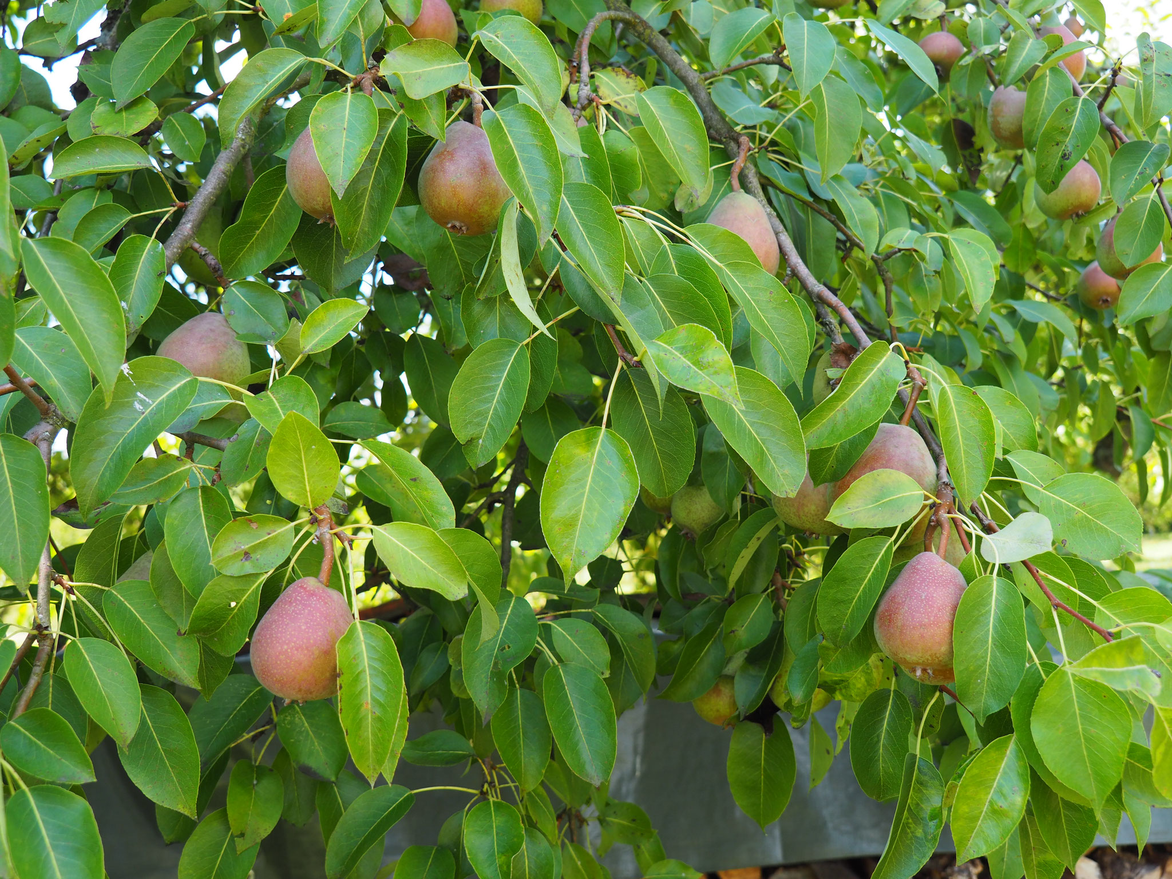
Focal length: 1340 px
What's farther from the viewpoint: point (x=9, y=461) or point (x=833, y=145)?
point (x=833, y=145)

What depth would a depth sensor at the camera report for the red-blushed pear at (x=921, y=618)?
It's roughly 74.8 cm from the lens.

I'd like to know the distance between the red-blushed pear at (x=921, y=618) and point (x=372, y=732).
That's roughly 30.7 cm.

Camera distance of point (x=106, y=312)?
Maybe 65.9 cm.

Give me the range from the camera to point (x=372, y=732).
It's about 68.2 cm away.

